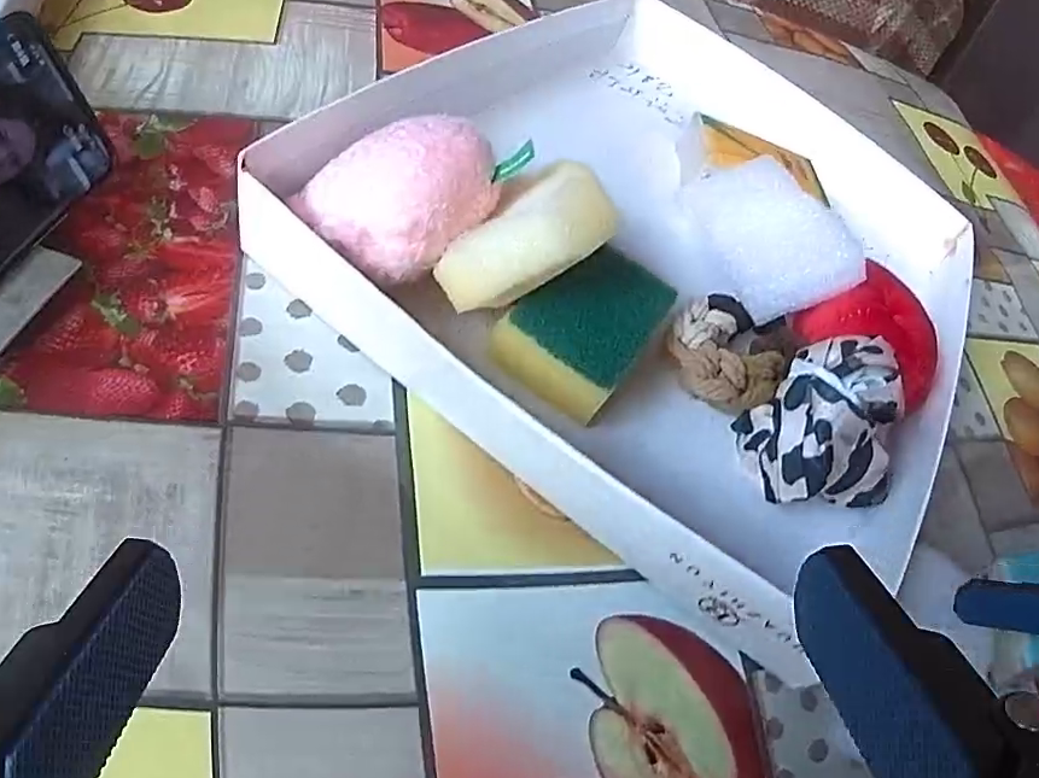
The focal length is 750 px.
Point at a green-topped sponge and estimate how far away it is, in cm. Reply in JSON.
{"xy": [582, 335], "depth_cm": 23.1}
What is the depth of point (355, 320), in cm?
22.5
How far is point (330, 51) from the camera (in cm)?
34.4
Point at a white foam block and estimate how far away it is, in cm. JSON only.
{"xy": [775, 233], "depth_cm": 26.5}
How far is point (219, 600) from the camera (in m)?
0.177
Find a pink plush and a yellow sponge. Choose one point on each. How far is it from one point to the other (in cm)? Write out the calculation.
Pink plush: at (395, 197), depth ≈ 22.1 cm
Yellow sponge: at (527, 239), depth ≈ 21.6 cm
Gap across the image ≈ 4.2 cm
Depth gap = 22.1 − 21.6 = 0.5 cm
Total distance = √(gap across the image² + depth gap²) = √(4.2² + 0.5²) = 4.2 cm
